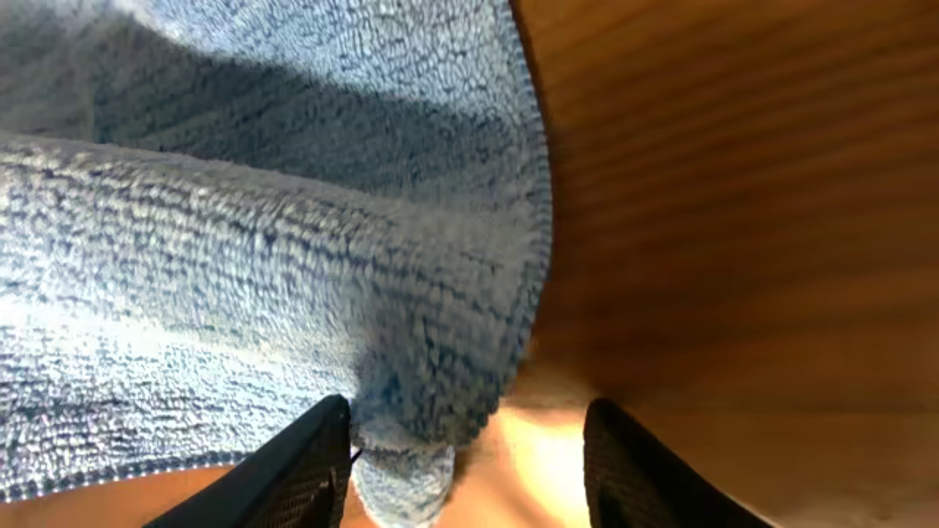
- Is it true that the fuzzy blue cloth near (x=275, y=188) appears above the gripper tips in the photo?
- yes
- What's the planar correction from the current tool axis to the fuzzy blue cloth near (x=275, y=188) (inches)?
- left: 1.6 in / up: 1.7 in
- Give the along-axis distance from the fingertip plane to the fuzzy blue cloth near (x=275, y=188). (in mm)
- approx. 25 mm
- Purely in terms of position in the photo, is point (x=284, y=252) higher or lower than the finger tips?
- higher
